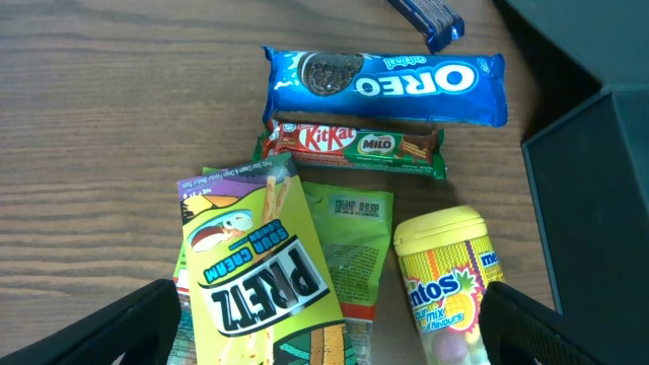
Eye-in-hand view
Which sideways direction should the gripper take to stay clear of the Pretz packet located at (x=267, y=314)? right
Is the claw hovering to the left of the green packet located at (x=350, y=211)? yes
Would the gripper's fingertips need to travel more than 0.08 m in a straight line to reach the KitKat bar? yes
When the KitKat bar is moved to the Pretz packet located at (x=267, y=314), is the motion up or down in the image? down
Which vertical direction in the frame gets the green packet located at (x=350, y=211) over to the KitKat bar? up
